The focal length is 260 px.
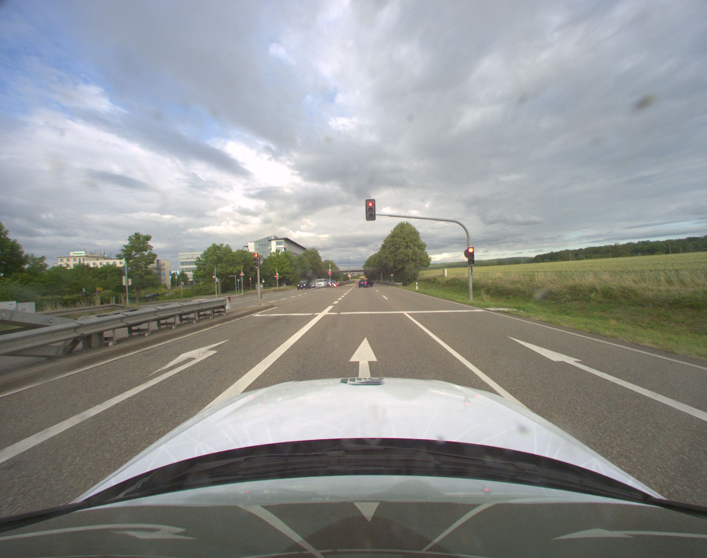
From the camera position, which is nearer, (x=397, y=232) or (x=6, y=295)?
(x=6, y=295)

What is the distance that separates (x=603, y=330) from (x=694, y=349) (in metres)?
2.02

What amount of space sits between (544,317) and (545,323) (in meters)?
1.10

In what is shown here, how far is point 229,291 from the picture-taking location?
57.7 m

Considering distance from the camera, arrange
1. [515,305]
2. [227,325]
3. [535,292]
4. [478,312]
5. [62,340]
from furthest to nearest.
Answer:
[535,292] → [515,305] → [478,312] → [227,325] → [62,340]

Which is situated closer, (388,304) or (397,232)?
(388,304)

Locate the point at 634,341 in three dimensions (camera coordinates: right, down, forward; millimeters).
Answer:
(6146, 1413, 5902)

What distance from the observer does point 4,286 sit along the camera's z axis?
83.8ft

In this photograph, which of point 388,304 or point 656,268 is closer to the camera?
point 388,304

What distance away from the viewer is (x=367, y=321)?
930cm

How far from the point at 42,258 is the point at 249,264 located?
1496 inches

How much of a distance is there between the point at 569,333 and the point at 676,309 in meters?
5.21

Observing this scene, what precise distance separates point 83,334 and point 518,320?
1149 centimetres

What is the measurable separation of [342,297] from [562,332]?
16.6 metres

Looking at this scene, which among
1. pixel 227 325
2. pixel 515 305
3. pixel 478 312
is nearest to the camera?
pixel 227 325

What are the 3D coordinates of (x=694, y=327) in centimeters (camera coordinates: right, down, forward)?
(956, 141, 752)

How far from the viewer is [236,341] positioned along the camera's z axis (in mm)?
6678

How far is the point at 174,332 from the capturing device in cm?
769

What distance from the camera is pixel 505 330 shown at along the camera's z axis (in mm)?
7400

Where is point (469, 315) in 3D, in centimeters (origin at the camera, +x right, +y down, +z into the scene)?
(434, 146, 1031)

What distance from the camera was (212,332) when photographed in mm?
8155

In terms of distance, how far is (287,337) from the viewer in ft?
22.7

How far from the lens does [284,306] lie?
51.9 feet
